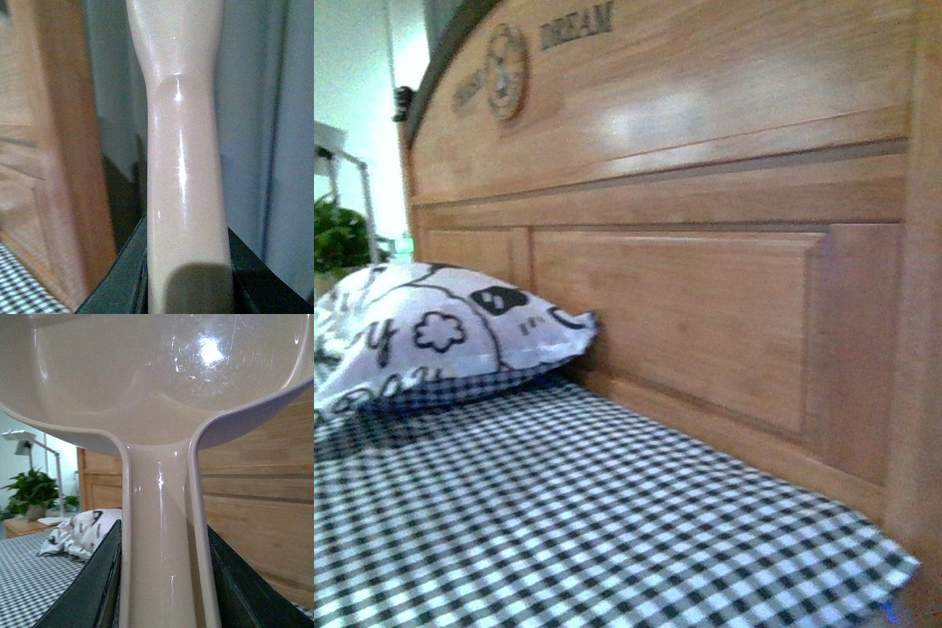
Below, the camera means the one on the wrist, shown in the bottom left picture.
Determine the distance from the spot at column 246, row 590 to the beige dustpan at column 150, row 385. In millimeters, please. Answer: It comes to 151 mm.
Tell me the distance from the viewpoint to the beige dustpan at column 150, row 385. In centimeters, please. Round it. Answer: 18 cm.
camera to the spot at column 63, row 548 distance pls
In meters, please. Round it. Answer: Its depth is about 1.03 m.
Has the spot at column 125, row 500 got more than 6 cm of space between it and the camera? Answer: Yes.
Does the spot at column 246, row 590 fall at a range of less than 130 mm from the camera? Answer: Yes.
